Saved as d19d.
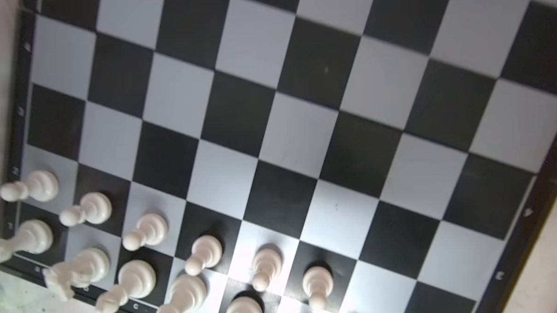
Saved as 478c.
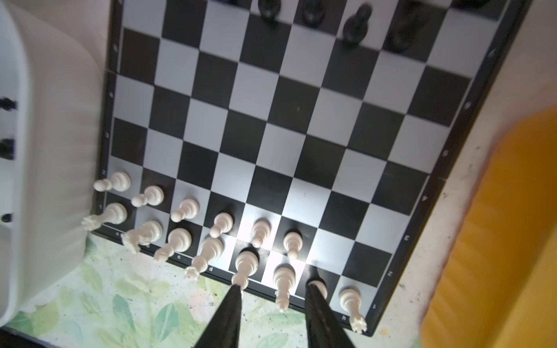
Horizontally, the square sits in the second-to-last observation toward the right.
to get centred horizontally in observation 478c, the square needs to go left.
